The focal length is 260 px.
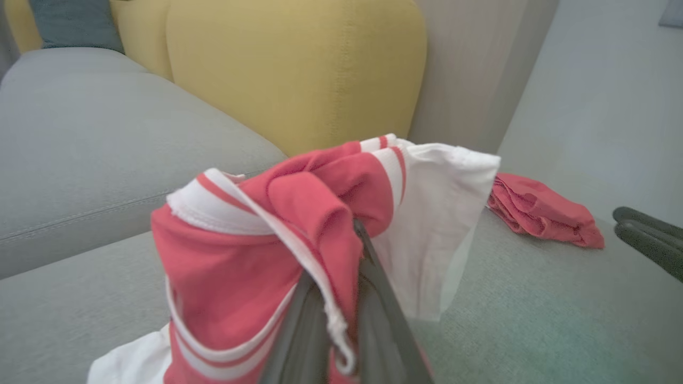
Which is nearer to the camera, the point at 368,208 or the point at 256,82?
the point at 368,208

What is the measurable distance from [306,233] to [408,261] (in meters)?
0.094

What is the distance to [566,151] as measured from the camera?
62.7 centimetres

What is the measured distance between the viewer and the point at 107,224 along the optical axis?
13.81 inches

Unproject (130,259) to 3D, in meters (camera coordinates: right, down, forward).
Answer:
(-0.194, 0.051, 0.233)

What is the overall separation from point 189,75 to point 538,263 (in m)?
1.200

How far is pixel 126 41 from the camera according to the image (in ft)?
5.335

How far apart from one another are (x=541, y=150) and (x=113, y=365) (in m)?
0.868

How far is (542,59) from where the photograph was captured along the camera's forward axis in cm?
61.0

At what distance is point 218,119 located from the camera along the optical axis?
0.676 metres

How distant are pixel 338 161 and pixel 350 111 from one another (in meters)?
0.467

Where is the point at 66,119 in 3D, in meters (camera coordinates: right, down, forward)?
(-0.569, -0.176, 0.507)

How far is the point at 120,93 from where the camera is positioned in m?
0.709

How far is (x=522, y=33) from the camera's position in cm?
51.8

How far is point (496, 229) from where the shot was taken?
1.119ft

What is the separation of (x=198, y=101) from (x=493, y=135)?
88.1cm

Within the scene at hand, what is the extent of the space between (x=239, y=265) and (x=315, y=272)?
0.035 meters

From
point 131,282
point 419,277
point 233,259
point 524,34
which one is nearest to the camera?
point 233,259

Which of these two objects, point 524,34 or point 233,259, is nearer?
point 233,259

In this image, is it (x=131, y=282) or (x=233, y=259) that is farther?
(x=131, y=282)

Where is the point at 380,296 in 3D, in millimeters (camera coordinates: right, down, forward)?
(11, 25, 71)

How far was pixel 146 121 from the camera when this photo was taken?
0.545 m

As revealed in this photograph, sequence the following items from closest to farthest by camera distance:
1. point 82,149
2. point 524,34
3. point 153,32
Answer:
point 82,149 < point 524,34 < point 153,32
